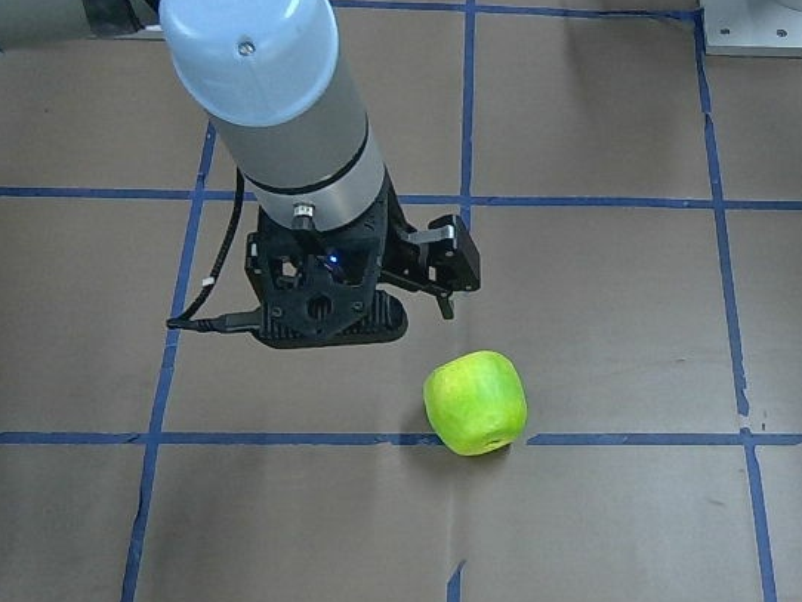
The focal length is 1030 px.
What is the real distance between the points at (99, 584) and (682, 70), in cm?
71.7
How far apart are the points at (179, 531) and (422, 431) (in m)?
0.20
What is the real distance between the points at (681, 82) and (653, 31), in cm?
7.3
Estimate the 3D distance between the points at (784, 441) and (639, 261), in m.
0.21
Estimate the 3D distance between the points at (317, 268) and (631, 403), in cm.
37.1
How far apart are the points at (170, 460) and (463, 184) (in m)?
0.36
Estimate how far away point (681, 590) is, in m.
0.80
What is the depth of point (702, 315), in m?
0.92
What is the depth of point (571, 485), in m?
0.83
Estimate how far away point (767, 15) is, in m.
1.09
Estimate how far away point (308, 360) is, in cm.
88.5
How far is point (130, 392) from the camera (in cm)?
86.0
